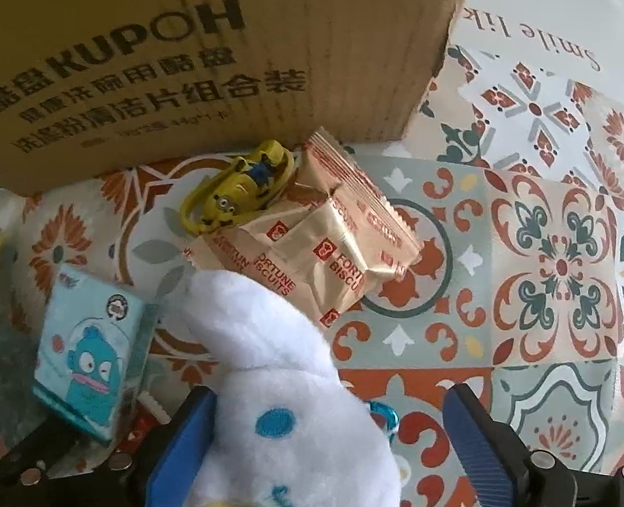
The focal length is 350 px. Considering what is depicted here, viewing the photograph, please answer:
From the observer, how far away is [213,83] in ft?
0.353

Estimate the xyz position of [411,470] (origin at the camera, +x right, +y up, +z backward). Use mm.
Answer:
(45, -98, -131)

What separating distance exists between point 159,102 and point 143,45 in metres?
0.032

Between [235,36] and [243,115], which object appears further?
[243,115]

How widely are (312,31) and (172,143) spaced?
0.087 metres

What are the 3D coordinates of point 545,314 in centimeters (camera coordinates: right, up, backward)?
(11.6, -2.7, -14.3)

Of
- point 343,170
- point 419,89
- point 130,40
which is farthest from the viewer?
point 343,170

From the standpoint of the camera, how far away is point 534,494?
2.03 inches

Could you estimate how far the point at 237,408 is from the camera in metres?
0.093

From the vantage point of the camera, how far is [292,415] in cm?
9.0

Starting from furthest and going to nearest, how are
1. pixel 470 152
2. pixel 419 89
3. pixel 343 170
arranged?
pixel 470 152, pixel 343 170, pixel 419 89

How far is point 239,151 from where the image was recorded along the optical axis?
0.534 ft

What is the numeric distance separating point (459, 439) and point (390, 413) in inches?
2.01

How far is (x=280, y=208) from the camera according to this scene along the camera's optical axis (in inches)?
4.74

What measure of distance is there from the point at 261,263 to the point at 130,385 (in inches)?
3.18

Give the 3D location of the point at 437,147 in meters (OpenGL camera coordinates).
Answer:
(0.063, 0.055, -0.163)

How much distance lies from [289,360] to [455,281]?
0.088 m

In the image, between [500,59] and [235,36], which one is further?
[500,59]

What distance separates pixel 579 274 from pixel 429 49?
141 millimetres

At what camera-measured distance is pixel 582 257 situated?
14.8 cm

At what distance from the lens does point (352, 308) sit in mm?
148

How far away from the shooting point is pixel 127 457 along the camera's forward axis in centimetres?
6.6

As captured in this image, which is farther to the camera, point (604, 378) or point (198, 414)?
point (604, 378)
